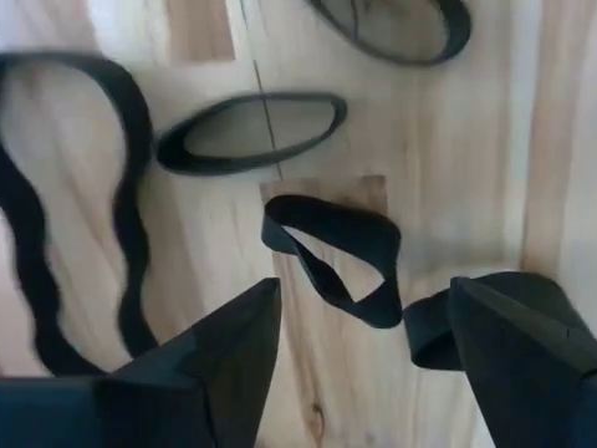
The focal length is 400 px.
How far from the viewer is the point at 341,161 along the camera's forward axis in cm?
13.1

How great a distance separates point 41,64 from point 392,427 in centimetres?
19.5

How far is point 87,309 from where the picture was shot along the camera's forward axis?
181 millimetres

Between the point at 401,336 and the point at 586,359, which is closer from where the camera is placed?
the point at 586,359

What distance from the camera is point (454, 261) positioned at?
138 millimetres

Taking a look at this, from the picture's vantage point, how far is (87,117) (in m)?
0.143

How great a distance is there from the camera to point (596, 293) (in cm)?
13.2

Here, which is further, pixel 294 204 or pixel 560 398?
pixel 294 204

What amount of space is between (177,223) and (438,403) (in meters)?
0.130

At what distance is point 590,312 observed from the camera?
0.135 meters

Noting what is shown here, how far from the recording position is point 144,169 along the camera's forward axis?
0.144 metres

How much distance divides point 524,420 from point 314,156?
0.093 m

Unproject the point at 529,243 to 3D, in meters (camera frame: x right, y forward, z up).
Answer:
(0.078, 0.130, -0.007)

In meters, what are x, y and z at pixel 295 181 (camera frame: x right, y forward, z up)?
(-0.001, 0.137, 0.014)

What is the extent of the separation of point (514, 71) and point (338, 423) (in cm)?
15.9

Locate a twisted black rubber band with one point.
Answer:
[337, 254]

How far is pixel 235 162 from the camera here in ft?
0.448

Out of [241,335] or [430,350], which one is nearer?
[241,335]
